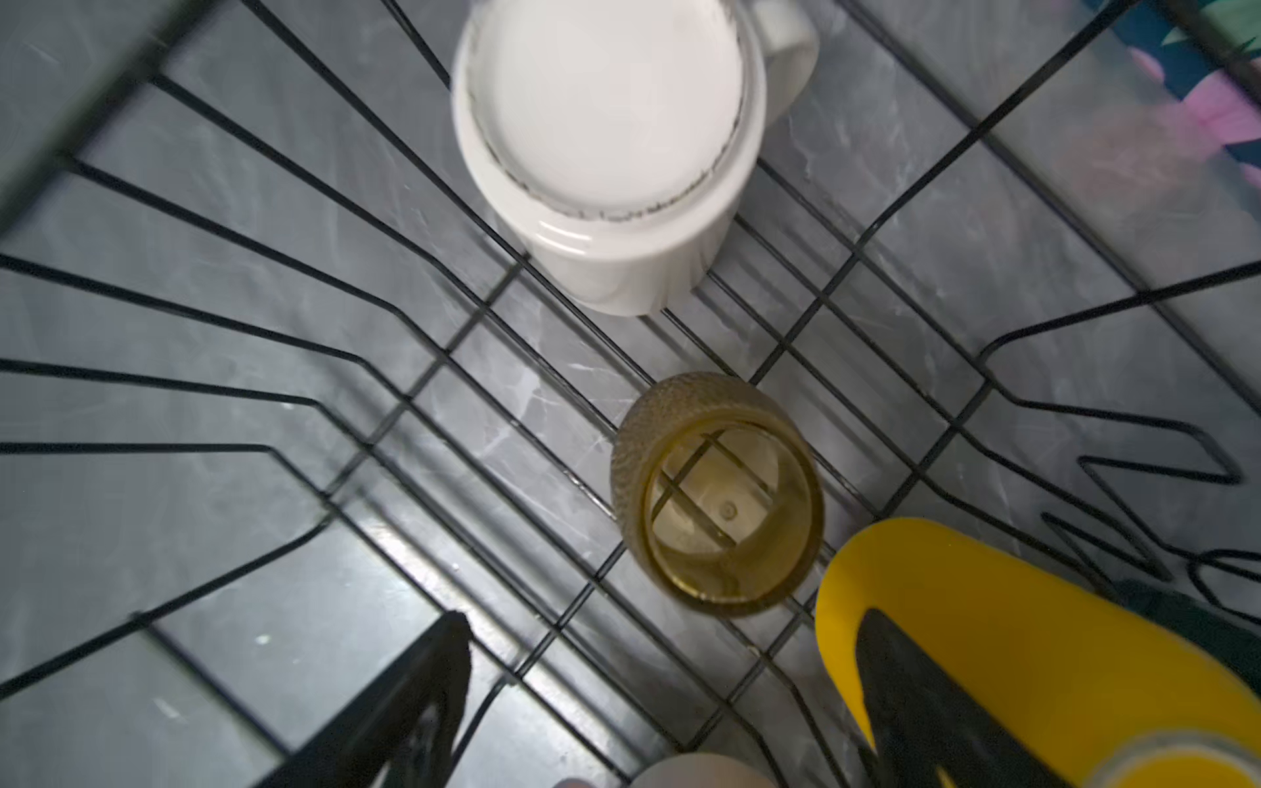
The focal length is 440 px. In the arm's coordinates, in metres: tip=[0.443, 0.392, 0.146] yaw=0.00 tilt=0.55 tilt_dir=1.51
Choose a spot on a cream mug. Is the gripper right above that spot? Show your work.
Cream mug: pixel (615, 102)
Where the gripper would land: (642, 518)
Gap right in the image: about -0.011 m
Gap up in the image: about 0.117 m
Image right, in the arm's axes = (cos(yaw), sin(yaw)) = (cos(0.00), sin(0.00)) = (1.000, 0.000)
Image up, in the arm's axes = (-sin(yaw), cos(yaw)) = (0.000, 1.000)
Move = gap right * image right + gap up * image up = -0.011 * (1.000, 0.000) + 0.117 * (0.000, 1.000) = (-0.011, 0.117) m
New position = tip + move = (0.443, 0.392) + (-0.011, 0.117) = (0.432, 0.509) m
Distance to move = sqrt((-0.011)^2 + 0.117^2) = 0.118 m
Lined up (within 0.02 m)? 0.118 >= 0.02, so no
